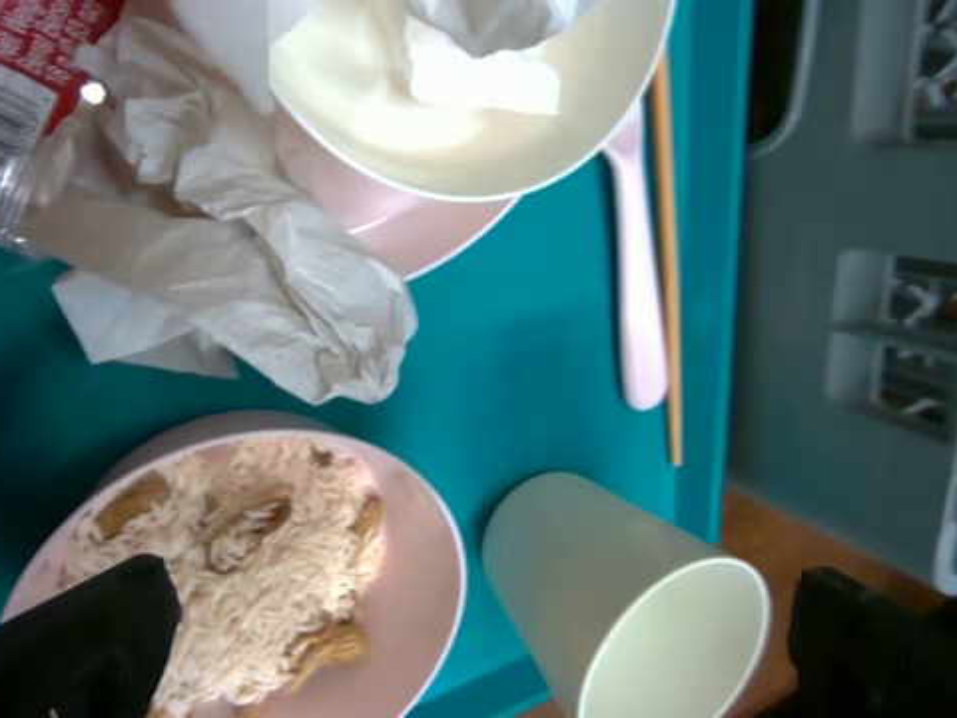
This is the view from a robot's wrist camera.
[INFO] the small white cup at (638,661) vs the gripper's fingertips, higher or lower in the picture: lower
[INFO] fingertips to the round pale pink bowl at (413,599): 13 centimetres
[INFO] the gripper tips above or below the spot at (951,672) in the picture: above
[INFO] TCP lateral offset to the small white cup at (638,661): 5 centimetres right
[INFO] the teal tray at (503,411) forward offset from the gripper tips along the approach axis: 14 centimetres
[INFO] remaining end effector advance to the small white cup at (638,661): 9 centimetres
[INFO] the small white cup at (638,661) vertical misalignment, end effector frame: 12 centimetres down
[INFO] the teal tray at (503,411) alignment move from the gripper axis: 1 centimetre right, then 5 centimetres down
